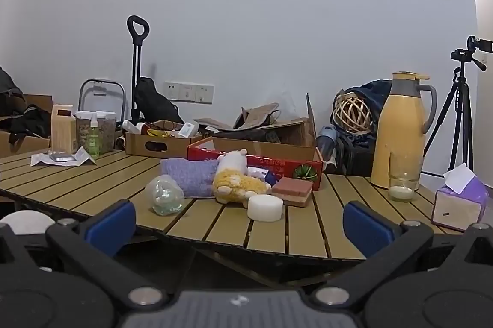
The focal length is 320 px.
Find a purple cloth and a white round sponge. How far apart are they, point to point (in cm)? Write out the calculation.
Purple cloth: pixel (193, 177), depth ≈ 60.9 cm
White round sponge: pixel (264, 208), depth ≈ 52.1 cm
Offset across the image ≈ 13.8 cm
Depth offset = 60.9 - 52.1 = 8.8 cm
Straight-line distance = √(offset across the image² + depth offset²) = √(13.8² + 8.8²) = 16.4 cm
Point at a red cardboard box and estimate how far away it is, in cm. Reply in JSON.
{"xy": [274, 159], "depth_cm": 73.0}
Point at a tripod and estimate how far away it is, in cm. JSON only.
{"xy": [459, 92], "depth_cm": 109.6}
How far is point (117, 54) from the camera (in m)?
1.577
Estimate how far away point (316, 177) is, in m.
0.720
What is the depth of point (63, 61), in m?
1.619
